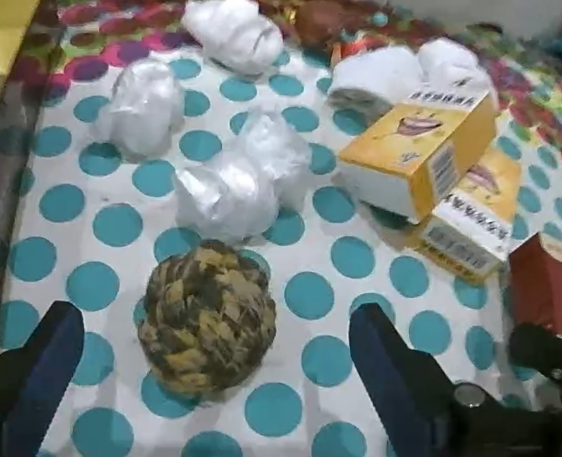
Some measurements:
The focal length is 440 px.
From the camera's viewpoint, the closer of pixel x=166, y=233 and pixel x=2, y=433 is pixel x=2, y=433.
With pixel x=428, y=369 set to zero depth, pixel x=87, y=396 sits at sixty-five millimetres.
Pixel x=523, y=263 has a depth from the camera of two hundred seven millimetres.
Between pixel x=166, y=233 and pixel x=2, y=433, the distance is one hundred forty-eight millimetres.
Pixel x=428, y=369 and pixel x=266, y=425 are ninety-nine millimetres apart.
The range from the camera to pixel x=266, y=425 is one hundred sixty-seven millimetres.
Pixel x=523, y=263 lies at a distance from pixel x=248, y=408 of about one hundred fifty-eight millimetres.
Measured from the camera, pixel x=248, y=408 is one hundred sixty-nine millimetres away.
